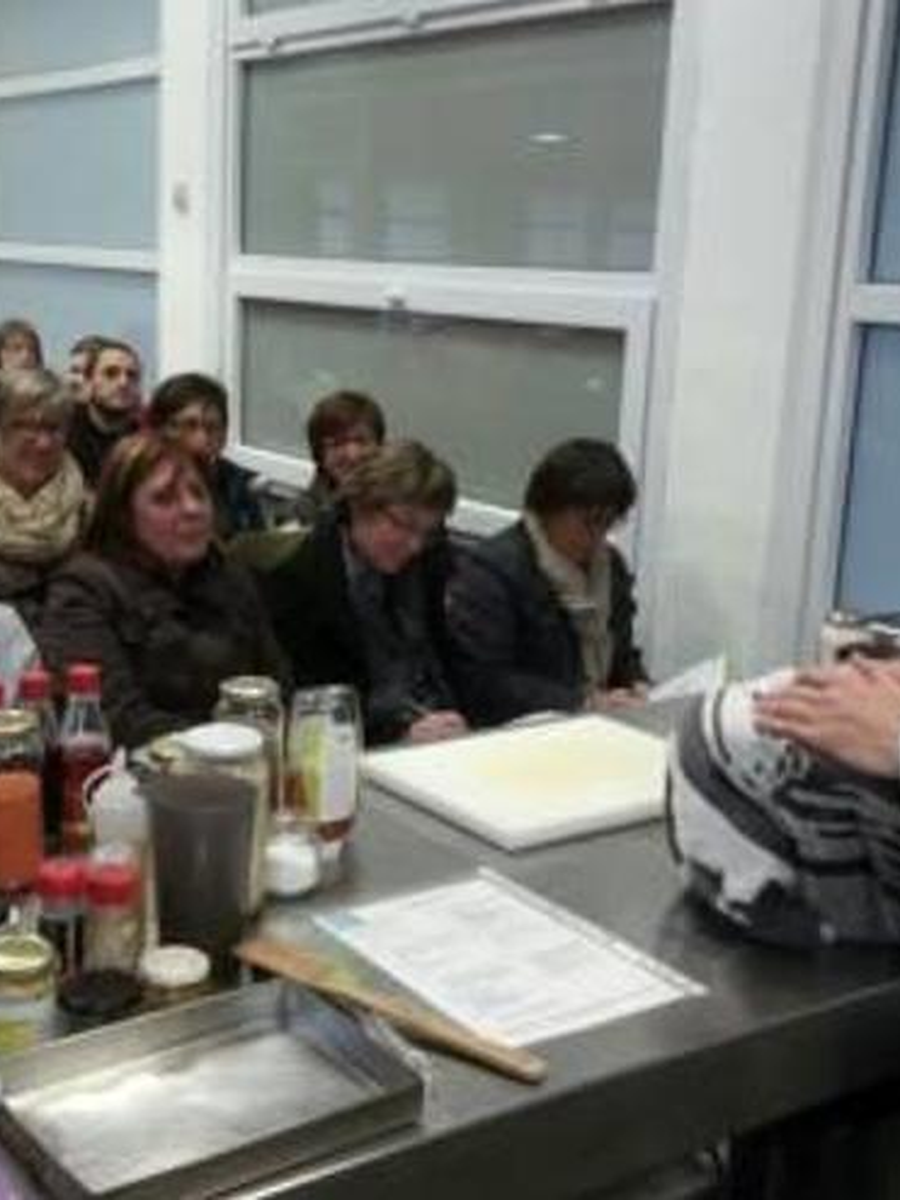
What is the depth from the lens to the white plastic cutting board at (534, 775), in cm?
169.2
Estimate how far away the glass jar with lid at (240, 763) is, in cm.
134.7
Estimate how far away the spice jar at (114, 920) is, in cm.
120.8
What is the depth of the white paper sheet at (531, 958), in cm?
128.4
